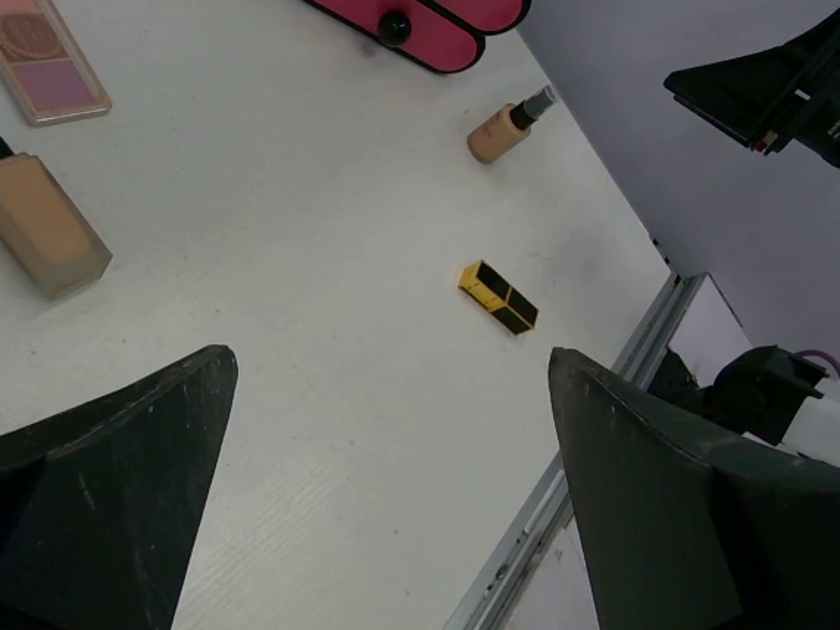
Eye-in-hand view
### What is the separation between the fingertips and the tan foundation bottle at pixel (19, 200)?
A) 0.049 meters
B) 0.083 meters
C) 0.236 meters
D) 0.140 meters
C)

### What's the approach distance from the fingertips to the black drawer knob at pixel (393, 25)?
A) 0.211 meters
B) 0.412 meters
B)

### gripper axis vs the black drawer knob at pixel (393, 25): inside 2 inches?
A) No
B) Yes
A)

